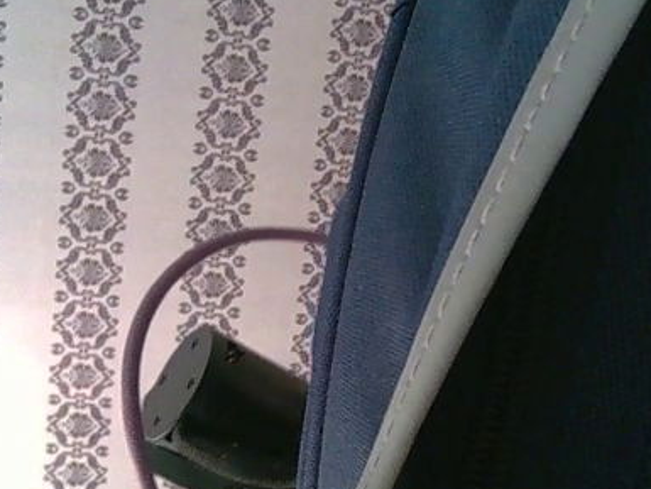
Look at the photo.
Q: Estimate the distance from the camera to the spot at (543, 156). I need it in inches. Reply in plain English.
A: 2.6 in.
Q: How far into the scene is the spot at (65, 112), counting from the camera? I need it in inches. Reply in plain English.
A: It's roughly 28.3 in from the lens.
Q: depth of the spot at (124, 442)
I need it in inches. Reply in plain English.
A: Depth: 29.9 in.
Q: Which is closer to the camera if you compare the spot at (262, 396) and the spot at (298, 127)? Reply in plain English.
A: Pretty sure it's the spot at (262, 396).
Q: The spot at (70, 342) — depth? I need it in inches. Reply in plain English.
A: Around 29.2 in.
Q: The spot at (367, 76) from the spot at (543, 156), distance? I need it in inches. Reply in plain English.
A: 28.4 in or so.
